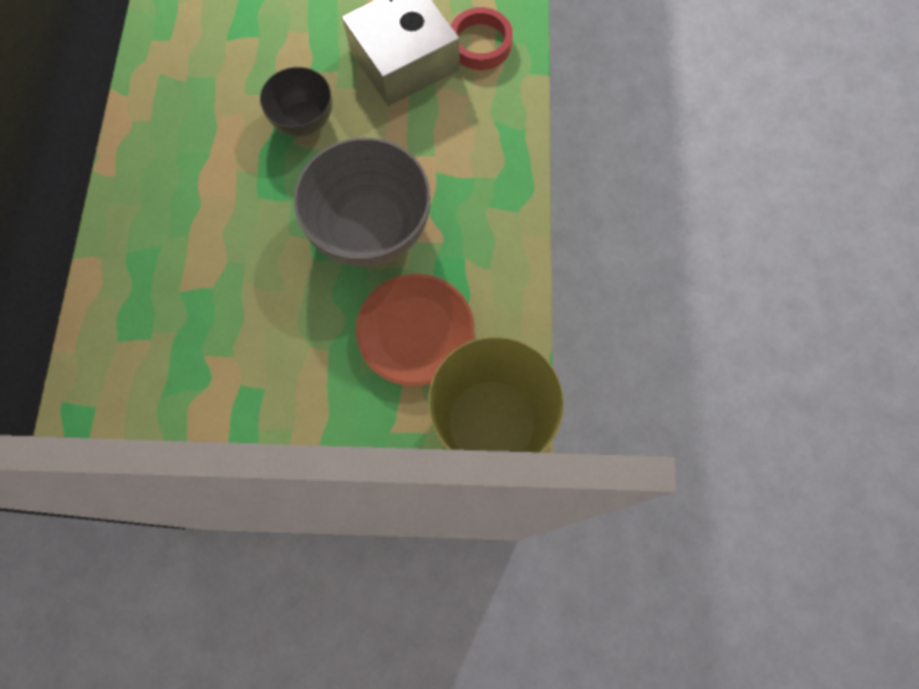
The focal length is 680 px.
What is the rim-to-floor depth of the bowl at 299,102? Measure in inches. 2 in.
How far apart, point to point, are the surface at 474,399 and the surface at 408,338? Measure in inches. 5 in.
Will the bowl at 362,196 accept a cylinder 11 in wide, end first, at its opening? No.
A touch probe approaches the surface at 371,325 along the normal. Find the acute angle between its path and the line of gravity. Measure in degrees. 27 degrees.
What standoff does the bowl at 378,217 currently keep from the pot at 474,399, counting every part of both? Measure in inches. 7 in.
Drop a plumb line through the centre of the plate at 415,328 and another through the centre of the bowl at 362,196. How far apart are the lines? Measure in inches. 7 in.
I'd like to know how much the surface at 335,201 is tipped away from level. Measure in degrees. 39 degrees.
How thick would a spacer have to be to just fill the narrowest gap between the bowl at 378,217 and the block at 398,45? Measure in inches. 4 in.
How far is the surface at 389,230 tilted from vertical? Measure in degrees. 90 degrees.
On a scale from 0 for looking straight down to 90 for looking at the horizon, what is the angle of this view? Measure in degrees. 17 degrees.
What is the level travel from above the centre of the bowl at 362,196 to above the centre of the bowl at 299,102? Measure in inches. 8 in.
